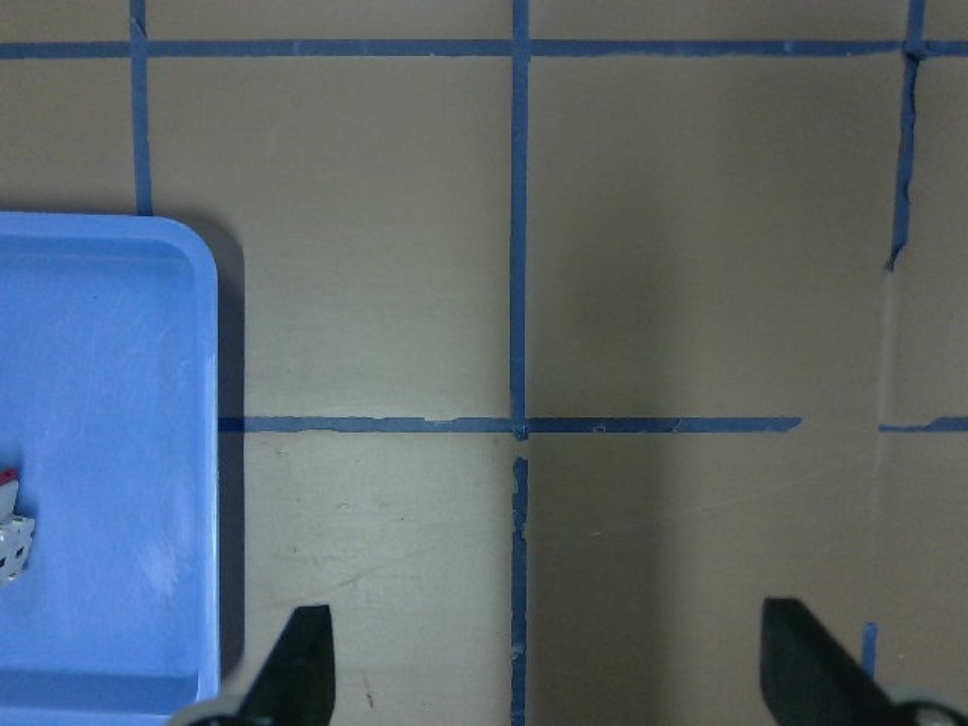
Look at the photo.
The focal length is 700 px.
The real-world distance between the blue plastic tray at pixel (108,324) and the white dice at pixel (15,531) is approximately 5.8 inches.
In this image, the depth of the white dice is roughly 17.8 inches.
